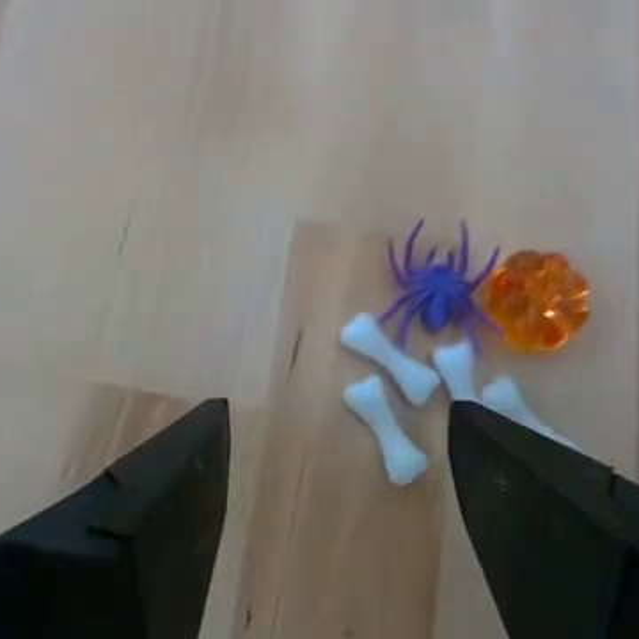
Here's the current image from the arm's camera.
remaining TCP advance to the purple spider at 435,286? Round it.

roughly 0.04m

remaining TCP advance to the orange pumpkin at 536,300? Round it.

roughly 0.03m

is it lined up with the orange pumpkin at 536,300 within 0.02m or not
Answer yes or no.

no

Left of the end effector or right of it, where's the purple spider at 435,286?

right

